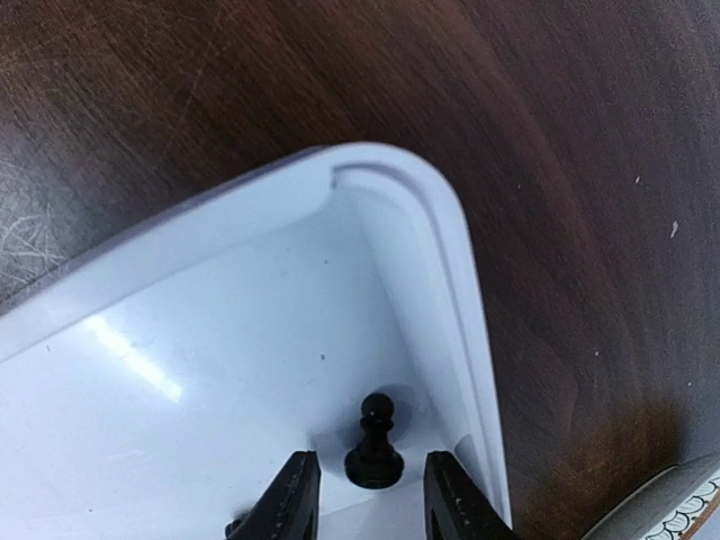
(1) What depth would a depth sensor at the camera report for point (146, 437)?
[a] 8cm
[b] 4cm
Solution: a
(2) How far back from the lens is the upright black pawn at pixel (374, 441)?
[a] 4cm
[b] 9cm
Solution: b
(3) Determine whether point (655, 281) or point (300, 486) is closer to the camera.
[a] point (655, 281)
[b] point (300, 486)
Solution: b
(4) What distance is point (636, 398) from the camera at?
[a] 13cm
[b] 22cm
Solution: a
(5) Please report the distance between the lens and point (297, 65).
[a] 7cm
[b] 11cm
Solution: a
(6) Need depth of point (441, 52) from the camera.
[a] 7cm
[b] 4cm
[c] 2cm
[d] 1cm
Solution: a
(7) What's the distance to point (575, 358) from the camera position?
[a] 21cm
[b] 11cm
[c] 39cm
Solution: b
(8) Find the distance between the upright black pawn at pixel (374, 441) and point (300, 486).
[a] 4cm
[b] 2cm
Solution: b
